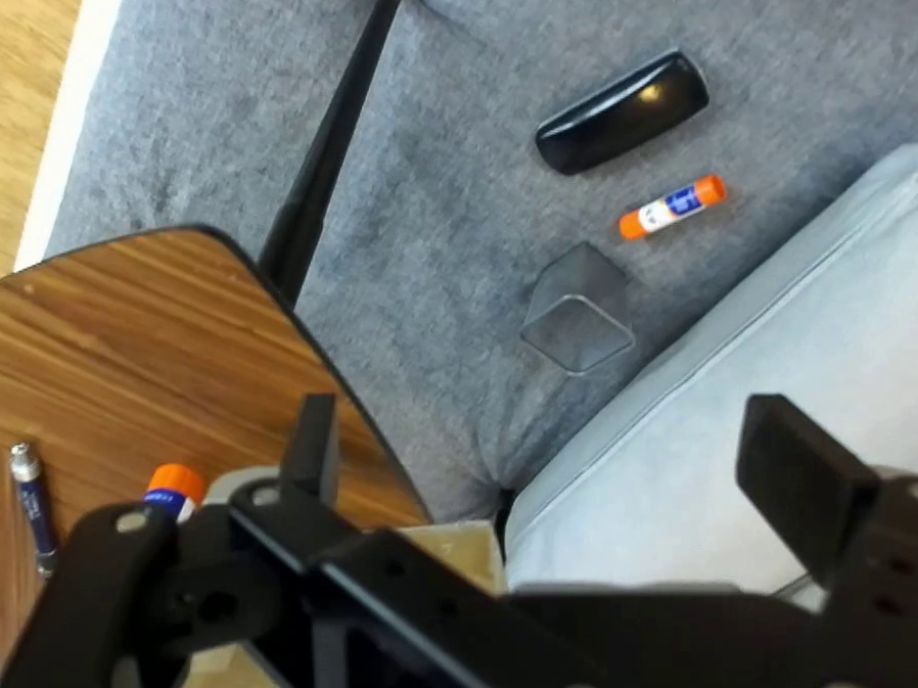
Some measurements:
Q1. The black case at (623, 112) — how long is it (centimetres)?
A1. 15 cm

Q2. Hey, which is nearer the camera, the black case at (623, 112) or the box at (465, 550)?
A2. the box

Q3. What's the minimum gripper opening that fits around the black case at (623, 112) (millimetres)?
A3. 60 mm

